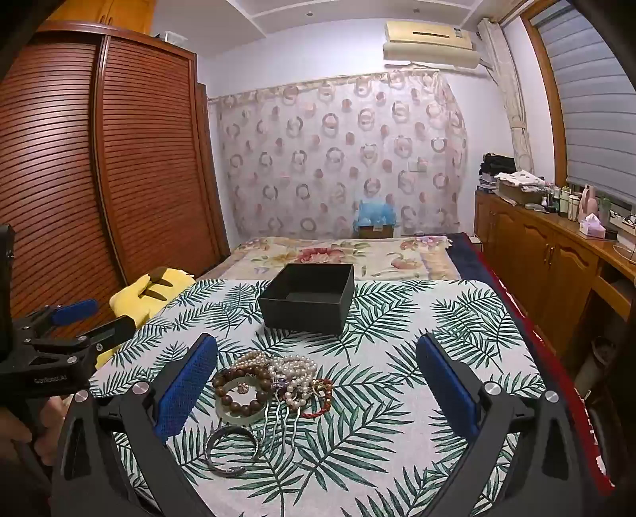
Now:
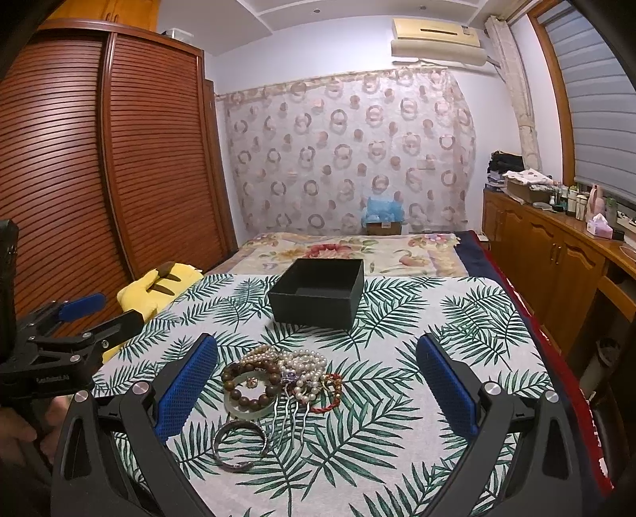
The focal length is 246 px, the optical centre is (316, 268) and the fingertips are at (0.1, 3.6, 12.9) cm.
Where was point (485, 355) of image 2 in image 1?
[476, 358]
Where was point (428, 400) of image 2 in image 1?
[419, 404]
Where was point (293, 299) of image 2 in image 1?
[283, 304]
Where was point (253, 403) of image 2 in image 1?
[244, 408]
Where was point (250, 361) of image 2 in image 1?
[240, 367]
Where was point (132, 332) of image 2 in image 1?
[124, 337]
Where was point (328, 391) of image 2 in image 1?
[318, 396]
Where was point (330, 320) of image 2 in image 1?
[320, 325]
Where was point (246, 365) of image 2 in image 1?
[236, 371]
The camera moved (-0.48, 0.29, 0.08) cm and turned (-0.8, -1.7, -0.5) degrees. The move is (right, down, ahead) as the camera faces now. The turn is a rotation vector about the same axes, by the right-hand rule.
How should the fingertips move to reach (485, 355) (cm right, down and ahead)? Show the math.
Same point in image 1: (476, 358)
Lens distortion: too large to triangulate
Estimated depth ≈ 25.0 cm
Right of the camera ≈ 22.1 cm
Down from the camera ≈ 11.4 cm
From the fingertips = (right, down, depth) − fingertips = (22.1, 11.4, 25.0) − (0.1, 3.6, 12.9) = (22.0, 7.8, 12.1) cm
Would the fingertips close on that exact spot? no
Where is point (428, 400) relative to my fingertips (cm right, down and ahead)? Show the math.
Same point in image 1: (419, 404)
Lens distortion: too large to triangulate
Estimated depth ≈ 21.8 cm
Right of the camera ≈ 12.1 cm
Down from the camera ≈ 14.3 cm
From the fingertips = (right, down, depth) − fingertips = (12.1, 14.3, 21.8) − (0.1, 3.6, 12.9) = (12.0, 10.7, 8.9) cm
Would the fingertips close on that exact spot? no
